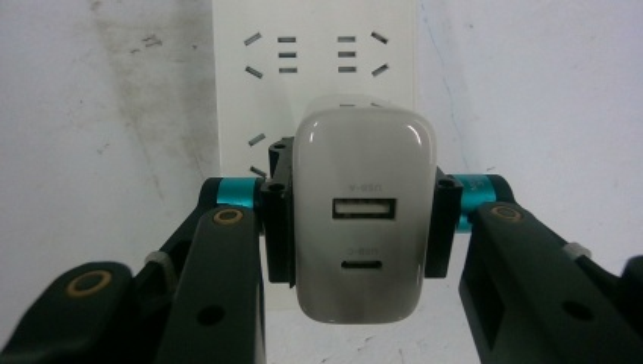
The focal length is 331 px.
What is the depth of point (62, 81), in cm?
16.2
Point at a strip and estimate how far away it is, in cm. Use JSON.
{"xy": [316, 61], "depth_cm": 14.0}
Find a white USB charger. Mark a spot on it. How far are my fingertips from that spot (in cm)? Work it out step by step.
Where the fingertips would meet: pixel (347, 200), depth ~ 11.2 cm
White USB charger: pixel (364, 217), depth ~ 8.4 cm
Forward = object depth - fingertip depth = 8.4 - 11.2 = -2.8 cm
Right of the fingertips ~ 0.2 cm
Down from the fingertips ~ 0.3 cm
Straight-line distance = sqrt(forward**2 + right**2 + down**2) = sqrt((-2.8)**2 + 0.2**2 + 0.3**2) = 2.8 cm
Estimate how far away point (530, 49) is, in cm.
17.5
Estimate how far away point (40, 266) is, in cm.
16.9
